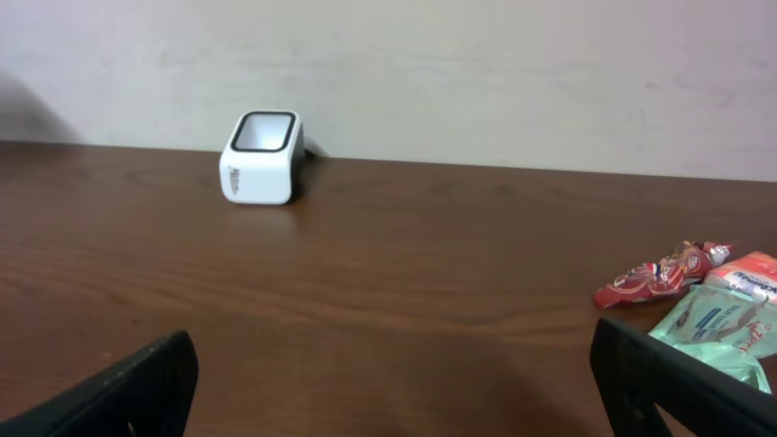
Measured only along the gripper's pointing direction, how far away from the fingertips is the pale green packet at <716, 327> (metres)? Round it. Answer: 0.15
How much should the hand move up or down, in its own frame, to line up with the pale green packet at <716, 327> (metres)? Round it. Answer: down by 0.12
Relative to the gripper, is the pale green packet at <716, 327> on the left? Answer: No.
